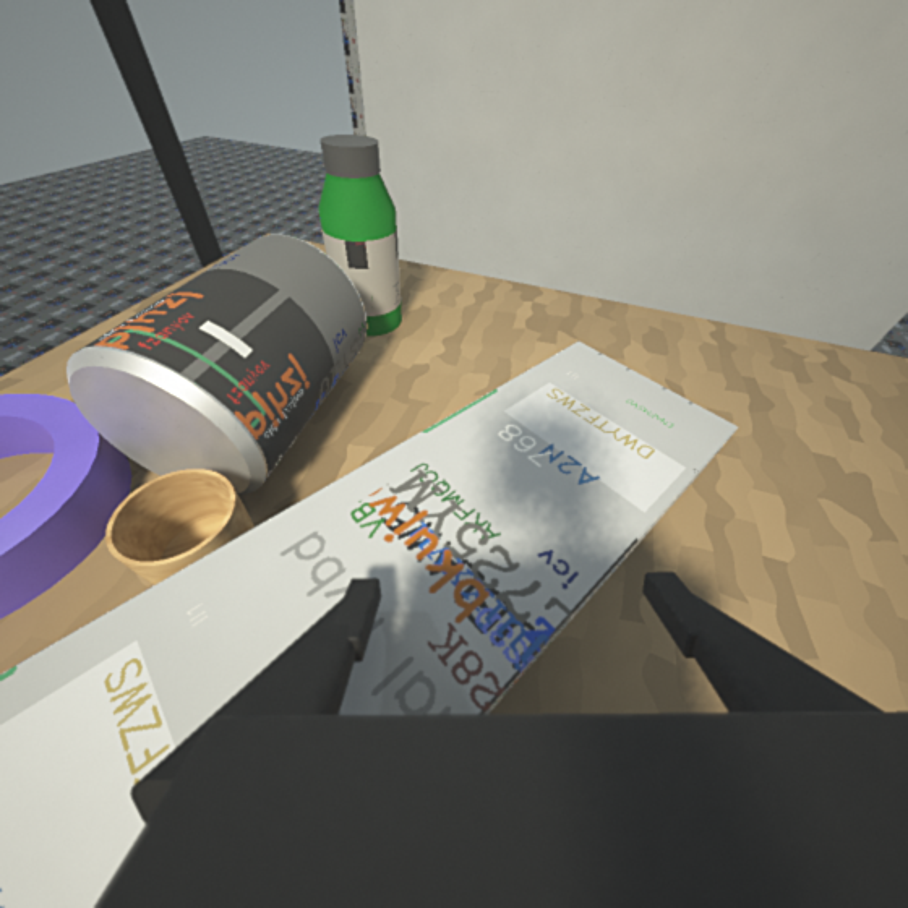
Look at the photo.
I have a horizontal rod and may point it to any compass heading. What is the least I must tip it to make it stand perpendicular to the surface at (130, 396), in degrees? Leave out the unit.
0
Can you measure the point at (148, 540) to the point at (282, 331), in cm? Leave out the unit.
9.2
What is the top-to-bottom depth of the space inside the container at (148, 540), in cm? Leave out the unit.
2.7
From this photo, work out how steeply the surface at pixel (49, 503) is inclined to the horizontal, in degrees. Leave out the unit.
1
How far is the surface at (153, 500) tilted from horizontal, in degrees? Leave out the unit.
89
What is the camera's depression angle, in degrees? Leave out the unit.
48
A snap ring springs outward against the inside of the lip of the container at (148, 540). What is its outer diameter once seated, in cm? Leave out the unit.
3.5
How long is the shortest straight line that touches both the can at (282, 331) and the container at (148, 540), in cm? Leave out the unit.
0.6
